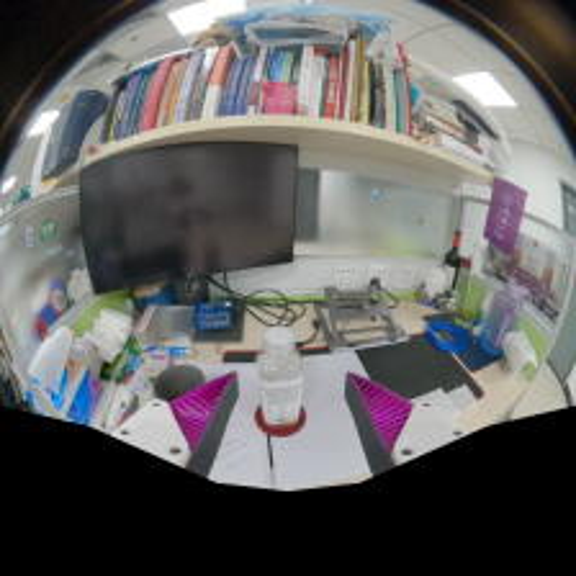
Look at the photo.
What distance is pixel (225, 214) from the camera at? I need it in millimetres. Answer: approximately 611 millimetres
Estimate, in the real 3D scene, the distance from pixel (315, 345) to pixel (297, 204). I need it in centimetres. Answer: approximately 49.5 centimetres
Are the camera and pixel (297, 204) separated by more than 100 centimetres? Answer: no
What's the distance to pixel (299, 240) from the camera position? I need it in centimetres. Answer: approximately 83.8 centimetres
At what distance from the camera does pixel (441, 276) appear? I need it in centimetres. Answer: approximately 78.8 centimetres
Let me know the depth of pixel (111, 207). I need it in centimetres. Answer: approximately 43.6 centimetres
